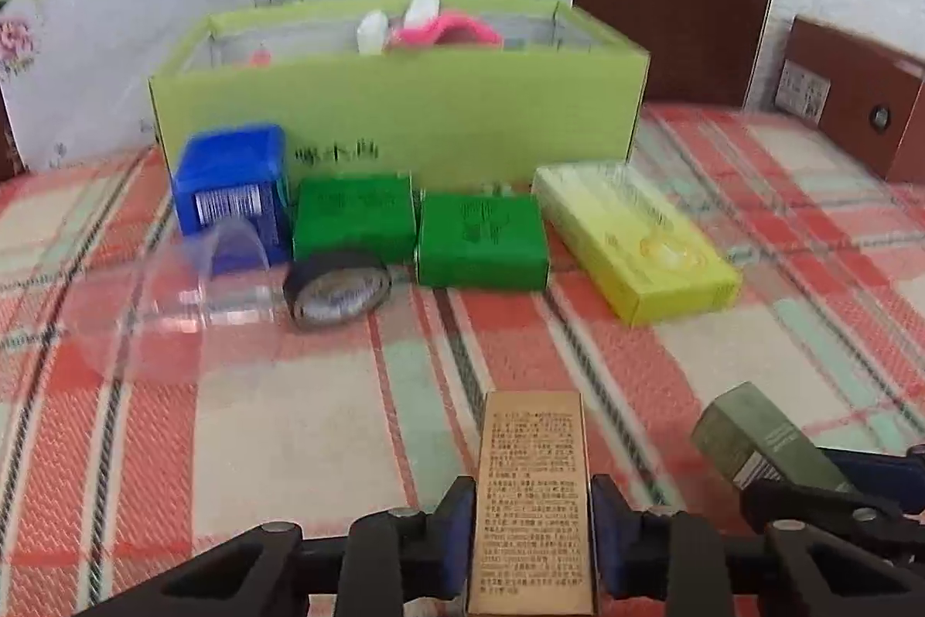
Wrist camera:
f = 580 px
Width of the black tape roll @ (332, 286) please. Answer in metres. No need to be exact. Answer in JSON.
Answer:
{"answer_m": 0.03}
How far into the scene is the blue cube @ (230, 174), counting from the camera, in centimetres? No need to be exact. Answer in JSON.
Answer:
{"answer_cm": 23}
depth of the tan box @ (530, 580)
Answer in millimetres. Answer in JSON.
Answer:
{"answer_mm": 120}
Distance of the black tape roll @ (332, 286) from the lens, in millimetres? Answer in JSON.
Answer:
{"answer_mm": 232}
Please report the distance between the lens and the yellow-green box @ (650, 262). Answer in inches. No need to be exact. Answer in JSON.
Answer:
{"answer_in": 11}
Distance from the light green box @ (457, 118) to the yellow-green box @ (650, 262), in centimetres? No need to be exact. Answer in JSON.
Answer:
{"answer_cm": 13}
